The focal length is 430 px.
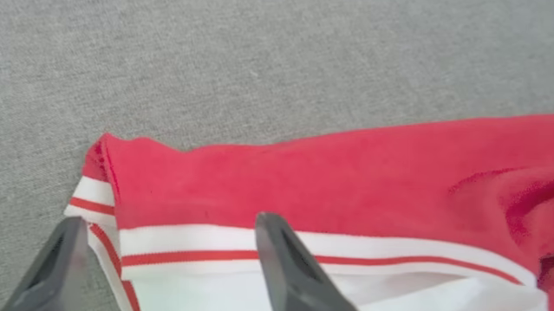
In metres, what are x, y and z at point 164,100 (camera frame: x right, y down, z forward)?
(-0.056, -0.028, 0.209)

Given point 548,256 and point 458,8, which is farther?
point 458,8

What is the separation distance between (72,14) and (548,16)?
31.1 centimetres

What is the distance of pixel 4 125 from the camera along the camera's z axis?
0.179m

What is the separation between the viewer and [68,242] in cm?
8.4

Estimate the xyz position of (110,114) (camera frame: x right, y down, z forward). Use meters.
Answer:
(-0.080, -0.020, 0.197)

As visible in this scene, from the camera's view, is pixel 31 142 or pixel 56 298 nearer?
pixel 56 298

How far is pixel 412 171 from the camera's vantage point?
0.220 metres

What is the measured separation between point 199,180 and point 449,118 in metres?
0.151

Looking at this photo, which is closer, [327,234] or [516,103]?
[327,234]

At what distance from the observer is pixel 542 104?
29.0cm

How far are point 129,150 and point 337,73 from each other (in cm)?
12.4

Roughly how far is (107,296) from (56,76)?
0.112 meters

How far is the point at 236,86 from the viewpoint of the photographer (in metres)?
0.225

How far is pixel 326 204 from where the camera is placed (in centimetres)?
19.7

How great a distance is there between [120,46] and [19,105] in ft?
0.201

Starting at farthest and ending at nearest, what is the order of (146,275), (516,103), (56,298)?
(516,103)
(146,275)
(56,298)

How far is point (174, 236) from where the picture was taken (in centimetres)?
16.3

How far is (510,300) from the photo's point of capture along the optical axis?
195mm

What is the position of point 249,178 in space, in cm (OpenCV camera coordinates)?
(-1.3, 1.0, 19.0)

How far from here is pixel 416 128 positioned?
0.240 metres

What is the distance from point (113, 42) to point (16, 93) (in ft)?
0.187

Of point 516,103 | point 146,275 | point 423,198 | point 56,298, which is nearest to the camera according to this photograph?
point 56,298
